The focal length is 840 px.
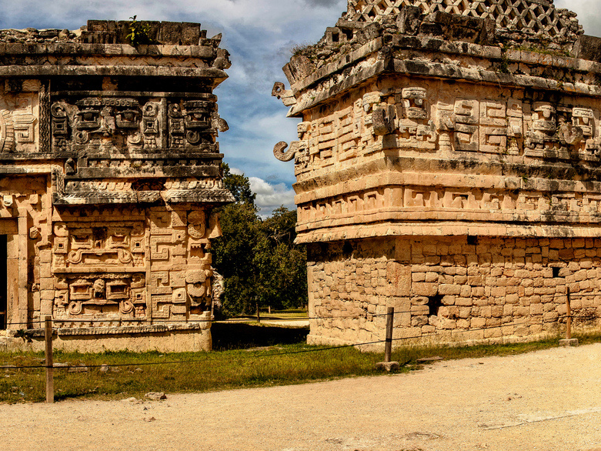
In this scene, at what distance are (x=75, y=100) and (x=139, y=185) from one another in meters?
1.75

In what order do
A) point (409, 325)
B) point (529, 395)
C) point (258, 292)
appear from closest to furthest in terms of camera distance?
point (529, 395) < point (409, 325) < point (258, 292)

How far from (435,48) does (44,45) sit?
618cm

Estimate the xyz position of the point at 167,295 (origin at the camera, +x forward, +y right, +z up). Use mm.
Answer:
(13327, -2128, -1121)

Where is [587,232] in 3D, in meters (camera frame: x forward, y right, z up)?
(14.92, 4.59, -0.10)

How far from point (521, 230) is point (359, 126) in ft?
9.79

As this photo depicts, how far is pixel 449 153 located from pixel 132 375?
618 centimetres

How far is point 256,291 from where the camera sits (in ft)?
90.5

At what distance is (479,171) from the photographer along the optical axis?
45.7 ft

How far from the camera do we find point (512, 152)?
14.5m

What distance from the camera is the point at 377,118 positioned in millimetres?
12988

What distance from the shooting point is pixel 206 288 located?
13.6 m

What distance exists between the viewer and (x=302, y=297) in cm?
3201

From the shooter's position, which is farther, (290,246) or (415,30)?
(290,246)

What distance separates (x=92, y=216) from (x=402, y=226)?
478 centimetres

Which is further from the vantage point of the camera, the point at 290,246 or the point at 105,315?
the point at 290,246

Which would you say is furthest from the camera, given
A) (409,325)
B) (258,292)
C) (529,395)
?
(258,292)

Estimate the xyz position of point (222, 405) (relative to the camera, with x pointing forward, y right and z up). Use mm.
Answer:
(9150, -859, -1965)

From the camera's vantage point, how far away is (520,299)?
561 inches

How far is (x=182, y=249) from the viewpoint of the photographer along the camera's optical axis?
43.8 ft

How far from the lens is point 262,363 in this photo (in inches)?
451

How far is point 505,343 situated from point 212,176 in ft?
17.0

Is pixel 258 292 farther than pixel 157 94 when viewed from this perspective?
Yes
